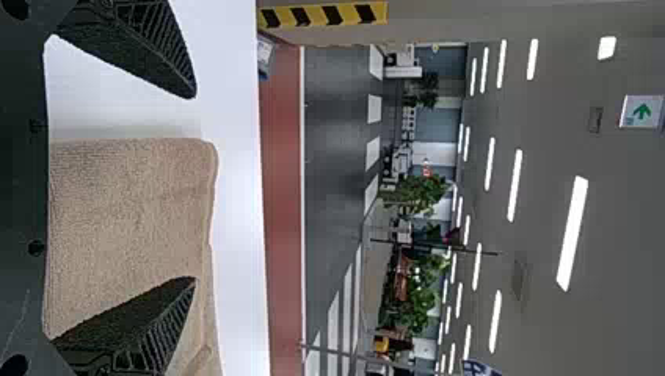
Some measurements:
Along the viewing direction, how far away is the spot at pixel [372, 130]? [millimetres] 7187 millimetres
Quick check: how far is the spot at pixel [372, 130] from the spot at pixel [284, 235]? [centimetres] 463.4 centimetres
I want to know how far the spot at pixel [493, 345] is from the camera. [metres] 6.367 metres
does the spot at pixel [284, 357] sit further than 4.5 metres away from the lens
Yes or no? no
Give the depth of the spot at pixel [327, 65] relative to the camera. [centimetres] 379.5 centimetres
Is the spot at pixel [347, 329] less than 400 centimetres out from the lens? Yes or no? no
